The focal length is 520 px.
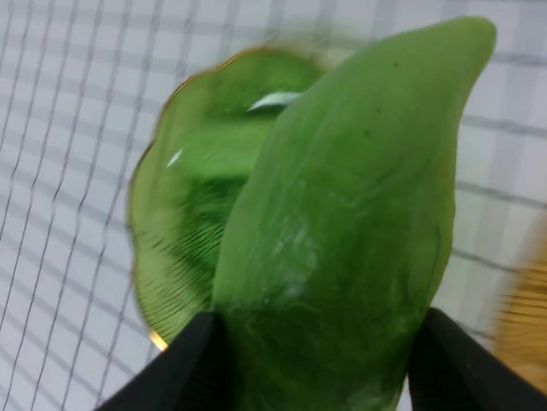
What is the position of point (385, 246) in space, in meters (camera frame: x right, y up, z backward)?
(0.020, -0.007, -0.090)

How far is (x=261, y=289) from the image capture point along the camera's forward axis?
0.09 metres

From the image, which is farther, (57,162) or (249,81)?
(57,162)

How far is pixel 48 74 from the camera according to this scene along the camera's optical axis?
0.64 metres

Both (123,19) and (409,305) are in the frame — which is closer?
(409,305)

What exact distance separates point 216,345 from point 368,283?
35 mm

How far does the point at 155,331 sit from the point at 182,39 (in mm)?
266

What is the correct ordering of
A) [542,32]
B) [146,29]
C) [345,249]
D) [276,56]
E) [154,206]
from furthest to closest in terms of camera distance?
[146,29], [154,206], [276,56], [542,32], [345,249]

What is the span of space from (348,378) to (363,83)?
2.15 inches

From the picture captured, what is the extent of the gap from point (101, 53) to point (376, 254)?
0.55 m

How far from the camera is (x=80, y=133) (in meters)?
0.58

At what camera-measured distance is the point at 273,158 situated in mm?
98

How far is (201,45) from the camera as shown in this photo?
47.2 centimetres

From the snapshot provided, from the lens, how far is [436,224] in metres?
0.10

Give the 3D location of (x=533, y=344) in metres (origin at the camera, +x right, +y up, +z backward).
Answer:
(0.133, -0.071, -0.258)

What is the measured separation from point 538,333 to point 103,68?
0.49 metres

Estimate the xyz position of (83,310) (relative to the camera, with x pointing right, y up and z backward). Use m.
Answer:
(-0.194, -0.108, -0.540)

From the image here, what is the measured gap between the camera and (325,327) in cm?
9.1

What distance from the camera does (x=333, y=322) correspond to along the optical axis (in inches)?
3.57

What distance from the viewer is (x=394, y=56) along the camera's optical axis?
9.9 centimetres

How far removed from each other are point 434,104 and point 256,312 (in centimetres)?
5.1

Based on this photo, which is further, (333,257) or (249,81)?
(249,81)

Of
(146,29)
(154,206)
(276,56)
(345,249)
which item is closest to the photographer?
(345,249)
